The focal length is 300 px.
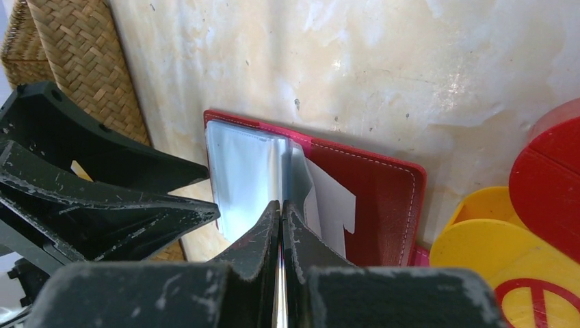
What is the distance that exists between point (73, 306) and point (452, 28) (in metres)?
0.13

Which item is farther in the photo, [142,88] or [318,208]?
[142,88]

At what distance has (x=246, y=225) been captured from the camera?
0.21 meters

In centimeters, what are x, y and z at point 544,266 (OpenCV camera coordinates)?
(7.1, 2.8, 8.2)

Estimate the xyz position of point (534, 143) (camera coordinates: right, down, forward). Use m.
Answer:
(0.063, -0.006, 0.076)

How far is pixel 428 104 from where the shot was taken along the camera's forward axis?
4.69 inches

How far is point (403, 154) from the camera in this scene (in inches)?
5.21

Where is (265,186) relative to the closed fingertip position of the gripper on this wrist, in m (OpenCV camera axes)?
(-0.012, -0.008, 0.034)

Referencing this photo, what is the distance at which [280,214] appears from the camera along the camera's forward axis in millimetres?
126

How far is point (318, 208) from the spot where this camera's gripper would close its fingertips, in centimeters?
2.8

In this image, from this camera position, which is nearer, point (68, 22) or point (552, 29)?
point (552, 29)

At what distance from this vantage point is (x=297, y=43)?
151 mm

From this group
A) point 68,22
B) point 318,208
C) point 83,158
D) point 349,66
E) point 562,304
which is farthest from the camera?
point 68,22

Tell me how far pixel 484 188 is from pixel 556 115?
3.9cm

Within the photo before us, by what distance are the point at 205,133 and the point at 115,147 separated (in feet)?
0.20

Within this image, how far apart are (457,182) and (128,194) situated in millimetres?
170

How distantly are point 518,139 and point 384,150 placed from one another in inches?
2.00

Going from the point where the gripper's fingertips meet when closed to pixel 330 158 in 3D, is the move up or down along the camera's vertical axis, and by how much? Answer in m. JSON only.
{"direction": "up", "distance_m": 0.024}

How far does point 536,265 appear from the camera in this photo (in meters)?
0.08

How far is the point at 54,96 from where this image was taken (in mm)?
178

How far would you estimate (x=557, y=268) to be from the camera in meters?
0.08

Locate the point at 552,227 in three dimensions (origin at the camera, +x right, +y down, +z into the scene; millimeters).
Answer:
(70, 17, 78)

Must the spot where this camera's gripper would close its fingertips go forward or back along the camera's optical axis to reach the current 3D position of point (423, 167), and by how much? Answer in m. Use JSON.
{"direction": "back", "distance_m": 0.021}

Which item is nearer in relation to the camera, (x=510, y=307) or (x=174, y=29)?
(x=510, y=307)

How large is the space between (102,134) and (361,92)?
0.17 meters

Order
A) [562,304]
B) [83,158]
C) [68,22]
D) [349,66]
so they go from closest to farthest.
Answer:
[562,304]
[349,66]
[83,158]
[68,22]

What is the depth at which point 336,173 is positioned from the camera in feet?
0.50
